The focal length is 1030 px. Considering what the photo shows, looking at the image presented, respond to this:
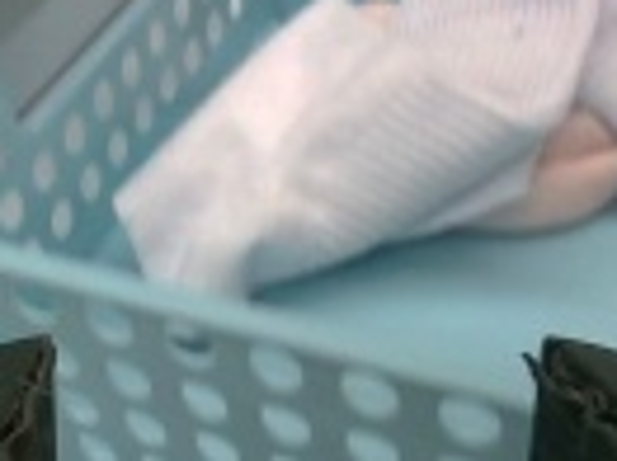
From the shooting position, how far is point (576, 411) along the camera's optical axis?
9.3cm

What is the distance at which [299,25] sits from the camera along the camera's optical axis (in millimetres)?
274

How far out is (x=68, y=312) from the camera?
16.9cm

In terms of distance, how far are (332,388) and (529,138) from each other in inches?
4.23

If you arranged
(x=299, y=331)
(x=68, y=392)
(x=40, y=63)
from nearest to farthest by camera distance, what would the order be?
(x=299, y=331)
(x=68, y=392)
(x=40, y=63)

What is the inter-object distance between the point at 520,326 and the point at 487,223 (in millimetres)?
31

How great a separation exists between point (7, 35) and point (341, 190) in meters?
0.08

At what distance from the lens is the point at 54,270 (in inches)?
6.23

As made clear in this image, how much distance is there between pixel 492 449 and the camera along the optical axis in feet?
0.49

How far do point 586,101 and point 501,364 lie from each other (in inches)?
2.78

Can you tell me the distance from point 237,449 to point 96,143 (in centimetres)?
11.6

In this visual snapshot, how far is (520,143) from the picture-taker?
0.790 ft

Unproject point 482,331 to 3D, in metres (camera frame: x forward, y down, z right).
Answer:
(0.248, 0.025, 0.041)

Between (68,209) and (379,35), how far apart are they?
88 millimetres

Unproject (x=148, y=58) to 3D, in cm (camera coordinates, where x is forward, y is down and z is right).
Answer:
(28.5, -4.7, -4.4)

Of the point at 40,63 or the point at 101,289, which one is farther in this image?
the point at 40,63

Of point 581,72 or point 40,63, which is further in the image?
point 581,72

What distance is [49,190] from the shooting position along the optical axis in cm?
25.1

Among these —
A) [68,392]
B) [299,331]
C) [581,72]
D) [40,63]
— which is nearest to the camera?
[299,331]

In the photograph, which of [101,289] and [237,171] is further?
[237,171]

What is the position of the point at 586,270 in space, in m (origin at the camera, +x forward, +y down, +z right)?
(0.261, 0.011, 0.068)

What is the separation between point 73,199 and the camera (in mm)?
262

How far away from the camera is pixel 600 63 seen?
10.41 inches
